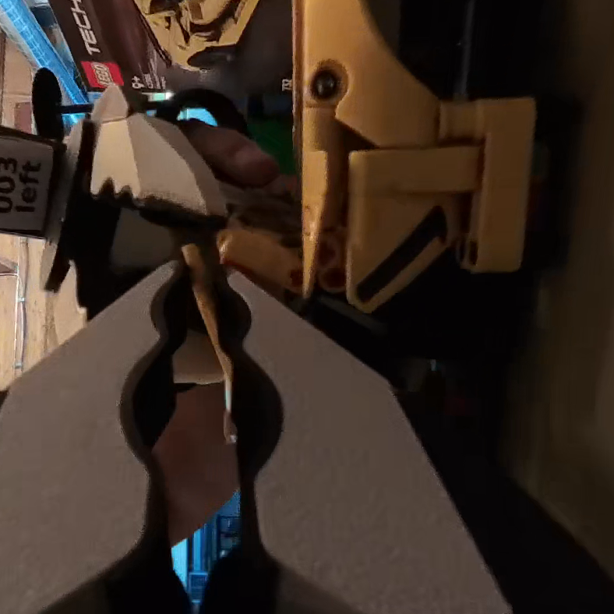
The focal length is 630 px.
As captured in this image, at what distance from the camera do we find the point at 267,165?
0.208 m

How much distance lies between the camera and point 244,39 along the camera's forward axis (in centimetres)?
61.0

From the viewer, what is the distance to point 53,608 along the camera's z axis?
0.197 feet

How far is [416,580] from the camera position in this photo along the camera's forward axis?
0.069 metres

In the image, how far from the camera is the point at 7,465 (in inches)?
3.00

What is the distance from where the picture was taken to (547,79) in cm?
13.6

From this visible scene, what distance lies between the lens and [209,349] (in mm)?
178

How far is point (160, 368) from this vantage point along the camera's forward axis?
10.0 centimetres
